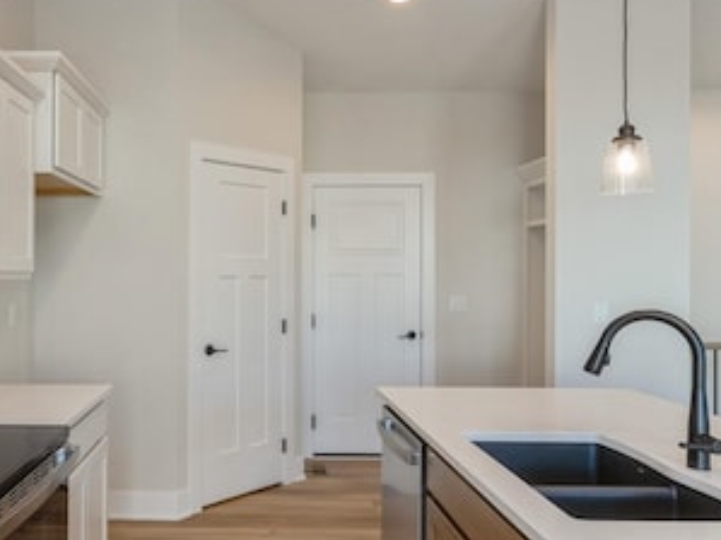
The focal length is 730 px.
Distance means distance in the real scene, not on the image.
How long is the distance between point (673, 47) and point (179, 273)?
2824 mm

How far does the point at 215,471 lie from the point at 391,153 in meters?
2.66

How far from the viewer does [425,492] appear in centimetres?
225

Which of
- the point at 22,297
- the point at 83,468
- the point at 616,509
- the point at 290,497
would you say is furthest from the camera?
the point at 290,497

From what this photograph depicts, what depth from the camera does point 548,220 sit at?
13.4 feet

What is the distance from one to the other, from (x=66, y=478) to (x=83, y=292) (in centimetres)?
197

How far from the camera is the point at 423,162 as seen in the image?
551 centimetres

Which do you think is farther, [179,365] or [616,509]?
[179,365]

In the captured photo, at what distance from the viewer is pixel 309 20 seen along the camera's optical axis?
4375mm

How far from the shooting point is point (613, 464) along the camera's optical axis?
7.01 feet

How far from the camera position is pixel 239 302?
428 cm

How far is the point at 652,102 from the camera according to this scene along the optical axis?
13.1 ft

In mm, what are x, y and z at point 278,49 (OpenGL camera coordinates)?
(-538, 1394, -4555)

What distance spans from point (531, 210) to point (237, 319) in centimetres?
232

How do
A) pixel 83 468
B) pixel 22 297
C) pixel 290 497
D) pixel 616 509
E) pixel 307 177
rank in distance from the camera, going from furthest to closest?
pixel 307 177, pixel 290 497, pixel 22 297, pixel 83 468, pixel 616 509

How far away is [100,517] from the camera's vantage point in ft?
8.56

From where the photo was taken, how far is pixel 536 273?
215 inches

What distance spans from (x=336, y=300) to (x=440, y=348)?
84 cm

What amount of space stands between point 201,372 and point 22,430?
6.59ft

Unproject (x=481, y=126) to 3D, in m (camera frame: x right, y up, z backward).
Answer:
(0.85, 1.06, -5.56)

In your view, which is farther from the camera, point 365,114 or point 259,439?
point 365,114

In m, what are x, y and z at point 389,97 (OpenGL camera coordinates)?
(0.18, 1.28, -5.48)

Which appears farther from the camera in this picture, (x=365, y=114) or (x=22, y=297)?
(x=365, y=114)
